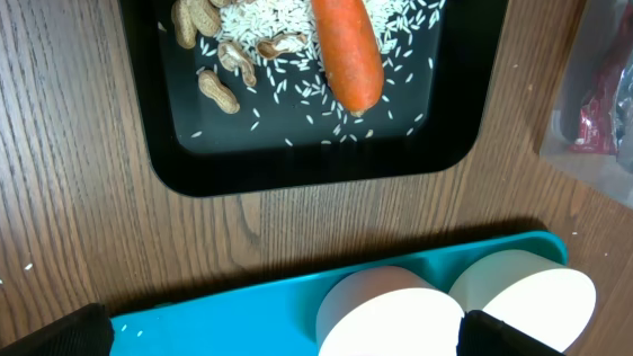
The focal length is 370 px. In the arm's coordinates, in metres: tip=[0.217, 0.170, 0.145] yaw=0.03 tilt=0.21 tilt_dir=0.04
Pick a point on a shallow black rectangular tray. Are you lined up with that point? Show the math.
Shallow black rectangular tray: at (243, 160)
Spot straight below the gripper: (234, 144)
Error right in the picture ~ 0.006 m
Error up in the picture ~ -0.009 m
Picture right, in the arm's axes = (cos(yaw), sin(yaw)) = (cos(0.03), sin(0.03)) = (1.000, 0.030)
Picture up, in the arm's axes = (-sin(yaw), cos(yaw)) = (-0.030, 1.000)
Move = error right * picture right + error up * picture up = 0.006 * (1.000, 0.030) + (-0.009) * (-0.030, 1.000) = (0.006, -0.009) m
New position = tip + move = (0.217, 0.170) + (0.006, -0.009) = (0.223, 0.161) m
Distance to move = sqrt(0.006**2 + (-0.009)**2) = 0.011 m
Lined up (within 0.02 m)? 0.011 < 0.02, so yes
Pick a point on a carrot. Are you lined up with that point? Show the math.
Carrot: at (348, 43)
Spot straight below the gripper: (234, 144)
Error right in the picture ~ 0.059 m
Error up in the picture ~ 0.060 m
Picture right, in the arm's axes = (cos(yaw), sin(yaw)) = (cos(0.03), sin(0.03)) = (1.000, 0.030)
Picture up, in the arm's axes = (-sin(yaw), cos(yaw)) = (-0.030, 1.000)
Move = error right * picture right + error up * picture up = 0.059 * (1.000, 0.030) + 0.060 * (-0.030, 1.000) = (0.057, 0.062) m
New position = tip + move = (0.217, 0.170) + (0.057, 0.062) = (0.274, 0.232) m
Distance to move = sqrt(0.057**2 + 0.062**2) = 0.084 m
Lined up (within 0.02 m)? 0.084 >= 0.02, so no
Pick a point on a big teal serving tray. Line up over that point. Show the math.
Big teal serving tray: at (223, 344)
Spot straight below the gripper: (234, 144)
Error right in the picture ~ -0.018 m
Error up in the picture ~ -0.171 m
Picture right, in the arm's axes = (cos(yaw), sin(yaw)) = (cos(0.03), sin(0.03)) = (1.000, 0.030)
Picture up, in the arm's axes = (-sin(yaw), cos(yaw)) = (-0.030, 1.000)
Move = error right * picture right + error up * picture up = -0.018 * (1.000, 0.030) + (-0.171) * (-0.030, 1.000) = (-0.013, -0.172) m
New position = tip + move = (0.217, 0.170) + (-0.013, -0.172) = (0.204, -0.002) m
Distance to move = sqrt((-0.013)**2 + (-0.172)**2) = 0.172 m
Lined up already (within 0.02 m)? 0.172 >= 0.02, so no
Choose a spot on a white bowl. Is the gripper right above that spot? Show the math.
White bowl: at (534, 293)
Spot straight below the gripper: (234, 144)
Error right in the picture ~ 0.222 m
Error up in the picture ~ -0.119 m
Picture right, in the arm's axes = (cos(yaw), sin(yaw)) = (cos(0.03), sin(0.03)) = (1.000, 0.030)
Picture up, in the arm's axes = (-sin(yaw), cos(yaw)) = (-0.030, 1.000)
Move = error right * picture right + error up * picture up = 0.222 * (1.000, 0.030) + (-0.119) * (-0.030, 1.000) = (0.226, -0.112) m
New position = tip + move = (0.217, 0.170) + (0.226, -0.112) = (0.443, 0.058) m
Distance to move = sqrt(0.226**2 + (-0.112)**2) = 0.252 m
Lined up (within 0.02 m)? 0.252 >= 0.02, so no
